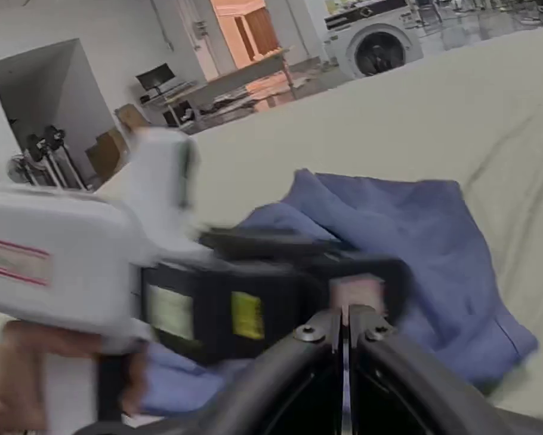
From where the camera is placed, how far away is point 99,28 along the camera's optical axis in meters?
5.221

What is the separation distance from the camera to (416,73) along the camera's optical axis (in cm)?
87.1

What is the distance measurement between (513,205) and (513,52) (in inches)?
28.16

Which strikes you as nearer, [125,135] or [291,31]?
[125,135]

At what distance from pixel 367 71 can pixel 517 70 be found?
5.628 feet

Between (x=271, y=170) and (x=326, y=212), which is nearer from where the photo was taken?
(x=326, y=212)

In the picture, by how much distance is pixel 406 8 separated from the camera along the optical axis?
5.900 feet

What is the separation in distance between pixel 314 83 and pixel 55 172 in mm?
4189

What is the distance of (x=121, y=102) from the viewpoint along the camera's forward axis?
18.503ft

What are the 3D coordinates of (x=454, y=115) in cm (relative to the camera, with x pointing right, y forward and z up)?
(32.8, 52.9, 18.0)

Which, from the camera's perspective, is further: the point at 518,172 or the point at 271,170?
the point at 271,170

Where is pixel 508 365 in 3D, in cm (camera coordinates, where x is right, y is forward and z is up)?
(15.0, 17.8, -10.8)

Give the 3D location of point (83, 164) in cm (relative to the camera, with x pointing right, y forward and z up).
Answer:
(-375.0, 610.0, 87.3)

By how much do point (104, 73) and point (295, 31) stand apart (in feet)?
12.886

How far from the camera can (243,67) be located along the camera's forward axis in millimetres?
2092

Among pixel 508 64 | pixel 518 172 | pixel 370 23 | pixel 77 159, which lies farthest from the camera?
pixel 77 159

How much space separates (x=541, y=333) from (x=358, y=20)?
225.6cm

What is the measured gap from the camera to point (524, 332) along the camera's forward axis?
7.25 inches

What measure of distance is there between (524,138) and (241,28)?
8.106m

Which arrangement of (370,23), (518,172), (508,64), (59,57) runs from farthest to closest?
1. (59,57)
2. (370,23)
3. (508,64)
4. (518,172)

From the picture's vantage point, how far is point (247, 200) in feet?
2.016

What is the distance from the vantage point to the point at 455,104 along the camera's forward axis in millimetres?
571

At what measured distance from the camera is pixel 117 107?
555.7 cm
